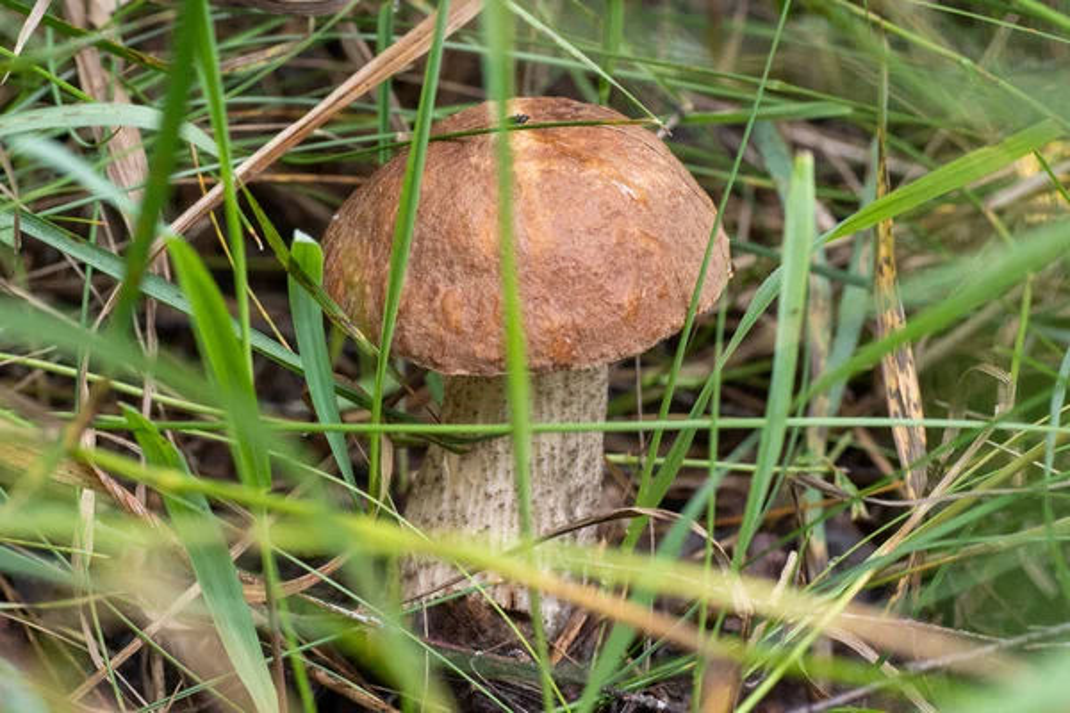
Query: The blade of grass in foreground at [849, 225] — depth?
[a] 31.4 centimetres
[b] 52.3 centimetres
[c] 145.5 centimetres
[d] 87.2 centimetres
Result: a
Query: Hey, how wide's the mushroom?
[a] 3.6 centimetres
[b] 7.3 centimetres
[c] 14.8 centimetres
Result: b
Query: The mushroom: how long?
[a] 10.7 centimetres
[b] 29.2 centimetres
[c] 17.7 centimetres
Result: a
